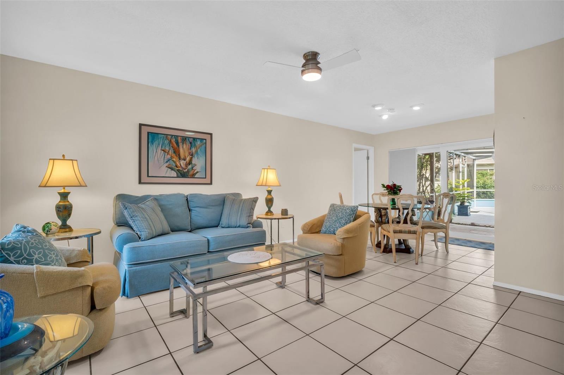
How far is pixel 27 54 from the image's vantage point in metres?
2.79

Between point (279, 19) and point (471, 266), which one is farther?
point (471, 266)

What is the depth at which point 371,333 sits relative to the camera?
6.63 feet

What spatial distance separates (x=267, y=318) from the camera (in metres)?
2.27

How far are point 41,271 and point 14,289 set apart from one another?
0.14m

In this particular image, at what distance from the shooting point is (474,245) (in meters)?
4.91

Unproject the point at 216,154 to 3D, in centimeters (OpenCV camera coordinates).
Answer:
(-104, -53, 431)

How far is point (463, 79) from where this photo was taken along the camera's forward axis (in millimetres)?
3494

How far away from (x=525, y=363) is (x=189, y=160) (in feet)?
13.2

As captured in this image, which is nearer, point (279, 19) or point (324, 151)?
point (279, 19)

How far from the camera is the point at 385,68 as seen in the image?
124 inches

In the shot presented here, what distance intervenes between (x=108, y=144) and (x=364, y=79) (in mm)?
3333

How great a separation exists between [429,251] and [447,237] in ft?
1.27

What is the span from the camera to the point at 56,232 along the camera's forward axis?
2.69 m

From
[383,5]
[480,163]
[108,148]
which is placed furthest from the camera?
[480,163]

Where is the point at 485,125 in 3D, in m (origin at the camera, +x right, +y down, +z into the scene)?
(3.92, -1.19, 5.20)

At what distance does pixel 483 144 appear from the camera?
17.5 ft

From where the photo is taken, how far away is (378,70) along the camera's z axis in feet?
10.5

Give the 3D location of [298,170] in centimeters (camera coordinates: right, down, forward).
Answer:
(34, -34, 544)

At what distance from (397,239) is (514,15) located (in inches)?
147

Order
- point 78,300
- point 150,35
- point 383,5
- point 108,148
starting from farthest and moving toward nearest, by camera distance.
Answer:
point 108,148, point 150,35, point 383,5, point 78,300

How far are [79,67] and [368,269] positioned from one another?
14.0 feet

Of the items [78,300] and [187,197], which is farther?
[187,197]
